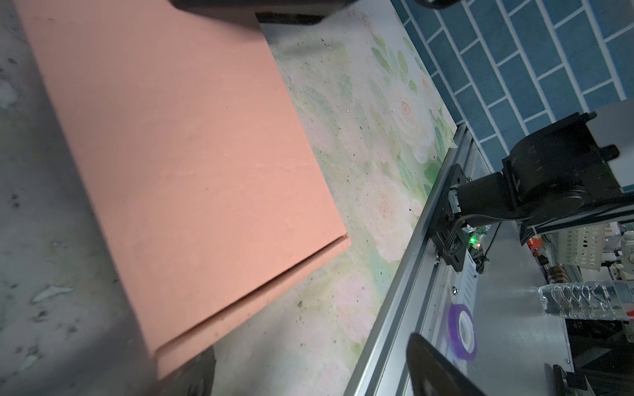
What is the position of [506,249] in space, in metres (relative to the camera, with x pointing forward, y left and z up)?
(0.472, -0.422, -0.066)

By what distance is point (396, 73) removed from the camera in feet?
1.233

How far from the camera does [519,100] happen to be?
47.7 cm

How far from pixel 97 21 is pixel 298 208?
10.8 centimetres

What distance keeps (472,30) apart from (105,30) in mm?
638

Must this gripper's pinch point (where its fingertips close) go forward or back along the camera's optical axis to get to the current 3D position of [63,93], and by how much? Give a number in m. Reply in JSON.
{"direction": "back", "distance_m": 0.017}

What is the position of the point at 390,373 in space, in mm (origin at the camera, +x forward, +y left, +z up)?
(184, -68, -122)

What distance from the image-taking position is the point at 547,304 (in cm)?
51.0

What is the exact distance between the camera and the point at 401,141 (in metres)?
0.317

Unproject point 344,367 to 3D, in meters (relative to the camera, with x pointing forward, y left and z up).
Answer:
(0.160, -0.026, -0.102)

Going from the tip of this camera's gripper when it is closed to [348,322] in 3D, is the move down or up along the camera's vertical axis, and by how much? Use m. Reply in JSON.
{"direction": "down", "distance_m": 0.026}

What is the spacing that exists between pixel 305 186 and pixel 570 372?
80.1cm

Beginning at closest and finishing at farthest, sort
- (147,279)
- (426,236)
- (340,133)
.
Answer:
(147,279) → (340,133) → (426,236)

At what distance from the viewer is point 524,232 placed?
1.832 ft

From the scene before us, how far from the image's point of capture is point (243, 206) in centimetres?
10.1

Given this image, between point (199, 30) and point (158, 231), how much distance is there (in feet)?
0.318

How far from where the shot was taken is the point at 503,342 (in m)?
0.333

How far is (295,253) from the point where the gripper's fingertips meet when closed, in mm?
37

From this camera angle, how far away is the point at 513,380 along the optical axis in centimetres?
32.1

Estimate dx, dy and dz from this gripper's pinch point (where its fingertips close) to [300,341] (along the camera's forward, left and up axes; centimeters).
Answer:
(5.1, 0.4, -2.5)

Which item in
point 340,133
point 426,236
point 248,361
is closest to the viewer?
point 248,361

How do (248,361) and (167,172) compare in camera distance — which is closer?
(167,172)

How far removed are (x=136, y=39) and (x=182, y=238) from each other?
0.082 m

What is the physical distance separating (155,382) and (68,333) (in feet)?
0.128

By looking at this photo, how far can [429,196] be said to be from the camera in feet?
1.092

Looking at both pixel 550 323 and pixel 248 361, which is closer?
pixel 248 361

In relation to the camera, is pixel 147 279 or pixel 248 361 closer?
pixel 147 279
